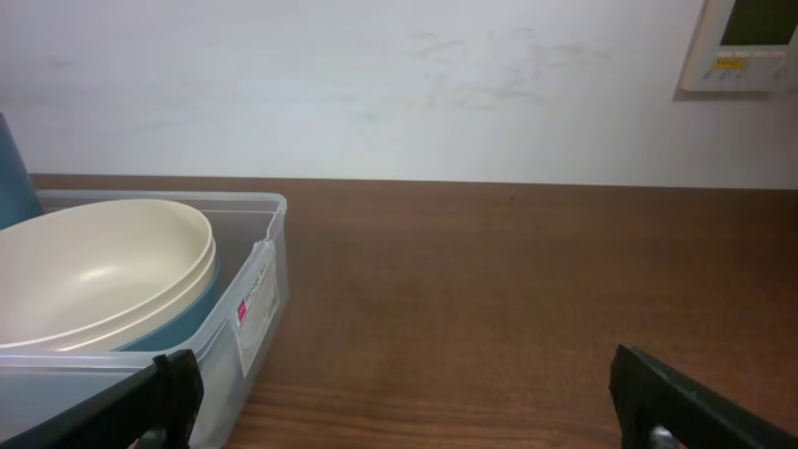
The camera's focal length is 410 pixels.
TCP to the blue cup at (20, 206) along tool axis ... 9 inches
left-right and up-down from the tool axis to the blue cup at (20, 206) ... left by 12 inches and down by 2 inches
